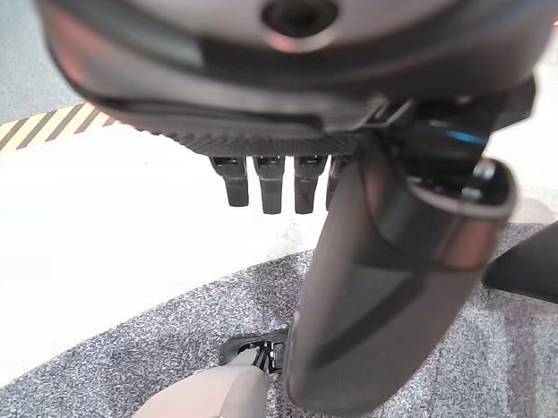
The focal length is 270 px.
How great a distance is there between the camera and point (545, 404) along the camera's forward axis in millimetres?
465

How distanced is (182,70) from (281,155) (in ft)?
0.135

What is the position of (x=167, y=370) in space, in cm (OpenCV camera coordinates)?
(-19.2, 28.1, 47.1)

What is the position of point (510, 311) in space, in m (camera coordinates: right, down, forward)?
(0.481, 0.214, 0.525)

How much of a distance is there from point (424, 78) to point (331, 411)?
0.352 ft

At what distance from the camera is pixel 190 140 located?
0.239ft

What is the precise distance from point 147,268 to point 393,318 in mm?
545

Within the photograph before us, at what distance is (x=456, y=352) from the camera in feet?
1.644

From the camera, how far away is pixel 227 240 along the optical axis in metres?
0.541

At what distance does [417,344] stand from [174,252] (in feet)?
1.724

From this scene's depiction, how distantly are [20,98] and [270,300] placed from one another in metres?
0.738

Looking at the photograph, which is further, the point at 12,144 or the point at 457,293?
the point at 12,144

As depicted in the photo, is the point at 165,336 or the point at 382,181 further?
the point at 165,336

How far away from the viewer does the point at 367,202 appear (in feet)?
0.210

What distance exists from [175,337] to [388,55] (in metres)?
0.551

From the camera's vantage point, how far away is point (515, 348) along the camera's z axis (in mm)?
502

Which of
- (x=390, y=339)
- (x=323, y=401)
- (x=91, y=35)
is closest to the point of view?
(x=91, y=35)

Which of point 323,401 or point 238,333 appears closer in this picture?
point 323,401

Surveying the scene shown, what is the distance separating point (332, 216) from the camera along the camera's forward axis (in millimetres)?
81

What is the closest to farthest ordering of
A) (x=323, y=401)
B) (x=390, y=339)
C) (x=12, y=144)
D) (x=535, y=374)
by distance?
1. (x=390, y=339)
2. (x=323, y=401)
3. (x=535, y=374)
4. (x=12, y=144)

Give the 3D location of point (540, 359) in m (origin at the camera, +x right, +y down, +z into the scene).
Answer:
(0.524, 0.301, 0.493)

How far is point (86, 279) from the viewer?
0.521 m

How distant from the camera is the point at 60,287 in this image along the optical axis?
51.6cm
